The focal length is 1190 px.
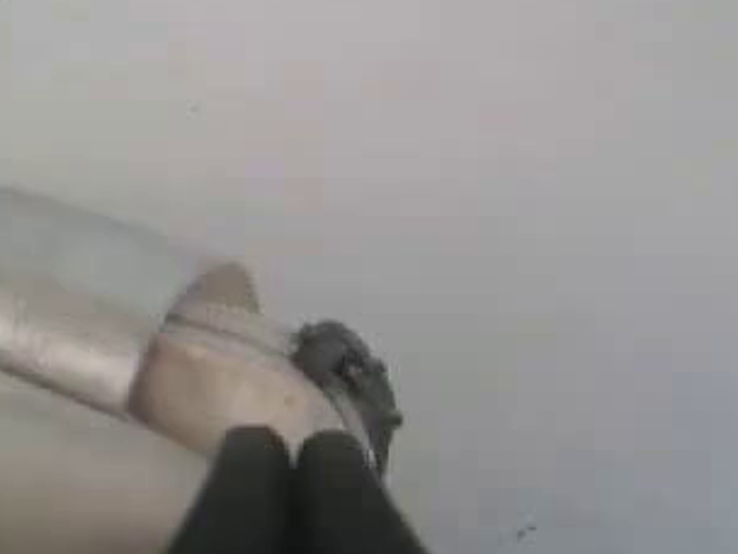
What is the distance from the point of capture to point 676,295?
1.135 ft

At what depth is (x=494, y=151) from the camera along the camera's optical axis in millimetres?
371

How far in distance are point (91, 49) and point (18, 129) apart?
0.040 meters

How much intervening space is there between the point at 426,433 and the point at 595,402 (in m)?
0.047

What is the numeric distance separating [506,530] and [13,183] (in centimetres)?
17.2

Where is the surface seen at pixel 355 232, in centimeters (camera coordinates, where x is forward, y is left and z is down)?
(34.9, 0.4, -1.3)

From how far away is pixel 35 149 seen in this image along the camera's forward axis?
35.7 cm

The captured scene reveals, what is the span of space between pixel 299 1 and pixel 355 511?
32.4 centimetres

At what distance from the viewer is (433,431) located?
0.315 metres

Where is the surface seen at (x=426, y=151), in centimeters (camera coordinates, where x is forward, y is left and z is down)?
(36.9, -1.8, -3.9)

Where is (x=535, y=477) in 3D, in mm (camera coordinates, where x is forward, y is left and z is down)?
(310, -42, 50)

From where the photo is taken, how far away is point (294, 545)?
3.90 inches

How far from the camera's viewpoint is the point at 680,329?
0.340 meters

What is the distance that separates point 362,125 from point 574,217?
0.231 feet

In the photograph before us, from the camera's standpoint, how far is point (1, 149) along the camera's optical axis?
355 mm

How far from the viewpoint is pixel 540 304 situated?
1.117ft

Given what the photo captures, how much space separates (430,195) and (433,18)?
3.03 inches

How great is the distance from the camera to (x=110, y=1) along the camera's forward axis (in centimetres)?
39.6
